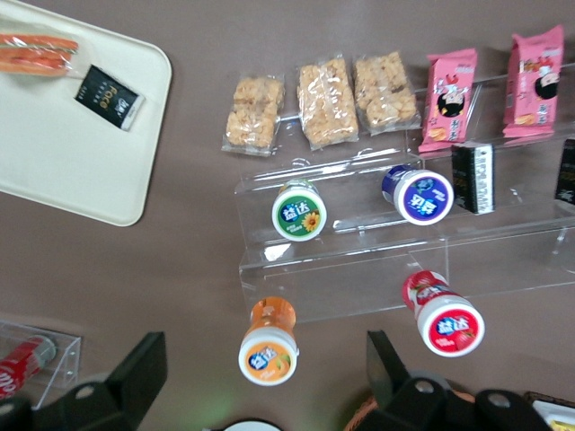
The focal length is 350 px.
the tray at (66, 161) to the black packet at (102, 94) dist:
13 cm.
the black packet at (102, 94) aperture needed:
5 cm.
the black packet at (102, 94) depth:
46 cm.
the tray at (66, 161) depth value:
51 cm.
